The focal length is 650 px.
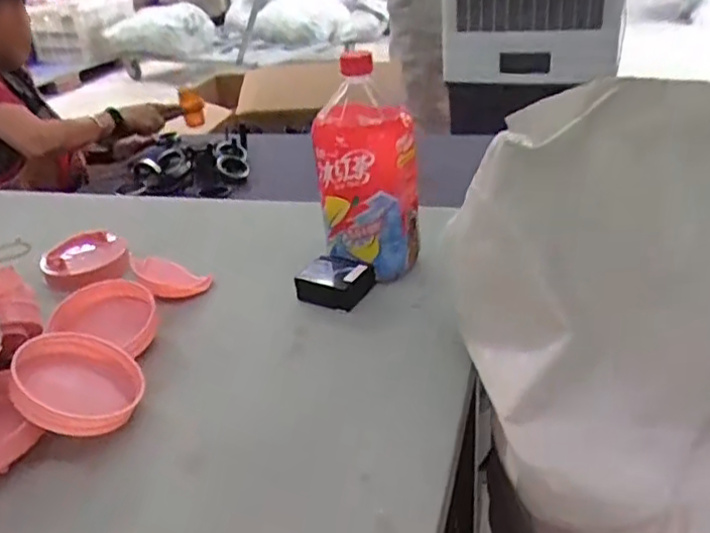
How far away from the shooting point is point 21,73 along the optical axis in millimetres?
1643

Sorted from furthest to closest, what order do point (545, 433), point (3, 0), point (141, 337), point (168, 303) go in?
point (3, 0)
point (168, 303)
point (141, 337)
point (545, 433)

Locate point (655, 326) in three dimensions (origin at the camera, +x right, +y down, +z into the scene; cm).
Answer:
(18.2, 3.6, 39.5)

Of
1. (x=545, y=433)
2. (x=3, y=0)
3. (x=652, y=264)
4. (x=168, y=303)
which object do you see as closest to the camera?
(x=652, y=264)

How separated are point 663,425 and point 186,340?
0.404m

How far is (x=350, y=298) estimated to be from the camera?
24.76 inches

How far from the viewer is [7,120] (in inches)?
55.45

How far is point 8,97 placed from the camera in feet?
4.724

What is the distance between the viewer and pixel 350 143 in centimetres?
59.7

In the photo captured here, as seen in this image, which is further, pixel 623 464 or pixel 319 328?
pixel 319 328

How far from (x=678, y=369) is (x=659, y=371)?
1.1cm

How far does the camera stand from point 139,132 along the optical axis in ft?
5.223

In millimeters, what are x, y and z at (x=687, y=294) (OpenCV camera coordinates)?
(193, 16, 380)

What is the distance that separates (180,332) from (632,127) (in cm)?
43.5

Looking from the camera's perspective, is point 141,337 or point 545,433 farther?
point 141,337

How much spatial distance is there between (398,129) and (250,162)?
99.5 centimetres

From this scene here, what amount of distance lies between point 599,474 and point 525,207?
0.582ft

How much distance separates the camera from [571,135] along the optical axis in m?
0.367

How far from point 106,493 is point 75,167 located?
123.3 cm

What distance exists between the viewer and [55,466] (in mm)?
491

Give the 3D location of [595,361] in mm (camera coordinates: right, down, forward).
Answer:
(154, 61, 418)

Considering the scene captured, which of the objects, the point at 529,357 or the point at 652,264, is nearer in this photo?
the point at 652,264

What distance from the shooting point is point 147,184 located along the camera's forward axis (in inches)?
53.64
